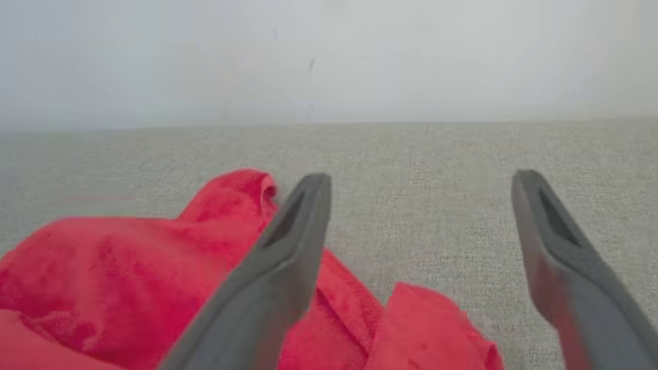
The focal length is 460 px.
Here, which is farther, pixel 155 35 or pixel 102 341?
pixel 155 35

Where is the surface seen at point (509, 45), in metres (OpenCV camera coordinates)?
(0.192, -0.153, 0.465)

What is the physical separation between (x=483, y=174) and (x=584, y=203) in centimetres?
6.9

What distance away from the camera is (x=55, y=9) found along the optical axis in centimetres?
57.4

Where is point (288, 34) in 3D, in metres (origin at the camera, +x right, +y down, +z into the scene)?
(-0.043, -0.167, 0.523)

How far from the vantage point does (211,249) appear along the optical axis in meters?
0.263

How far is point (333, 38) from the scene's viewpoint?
51.2 cm

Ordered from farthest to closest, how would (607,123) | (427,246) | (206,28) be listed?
(206,28) > (607,123) > (427,246)

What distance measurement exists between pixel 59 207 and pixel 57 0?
327mm

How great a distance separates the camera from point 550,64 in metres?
0.464

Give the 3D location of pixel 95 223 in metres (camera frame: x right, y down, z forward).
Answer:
(-0.119, 0.020, 0.271)

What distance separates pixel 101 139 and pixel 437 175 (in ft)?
0.990

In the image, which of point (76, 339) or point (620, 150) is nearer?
point (76, 339)

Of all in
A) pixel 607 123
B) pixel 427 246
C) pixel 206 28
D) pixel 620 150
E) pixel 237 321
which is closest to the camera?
pixel 237 321

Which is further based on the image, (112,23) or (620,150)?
(112,23)

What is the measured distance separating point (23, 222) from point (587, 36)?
0.510 meters

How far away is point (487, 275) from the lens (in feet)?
0.744

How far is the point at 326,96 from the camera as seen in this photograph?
555 mm

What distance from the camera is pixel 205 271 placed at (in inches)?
9.39

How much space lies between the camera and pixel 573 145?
0.314m

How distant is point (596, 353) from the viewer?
62mm

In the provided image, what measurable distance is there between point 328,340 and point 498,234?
11.2 centimetres

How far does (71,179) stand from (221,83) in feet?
0.770
